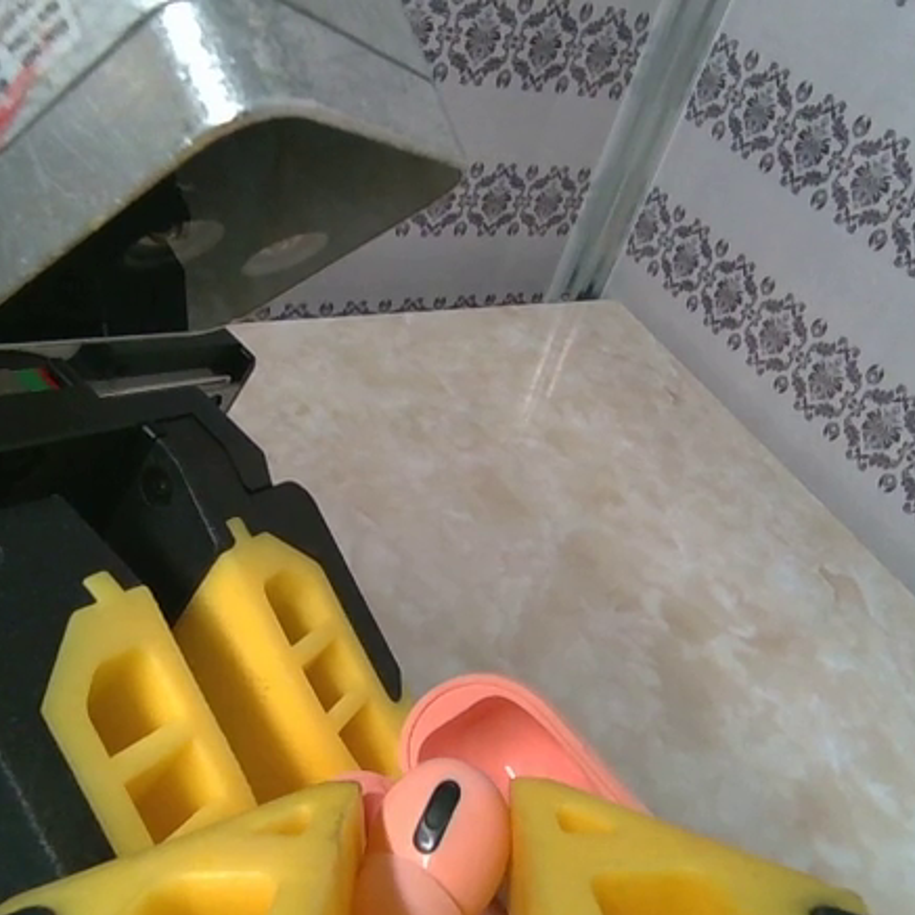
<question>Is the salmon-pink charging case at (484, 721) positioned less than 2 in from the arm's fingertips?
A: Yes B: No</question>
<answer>A</answer>
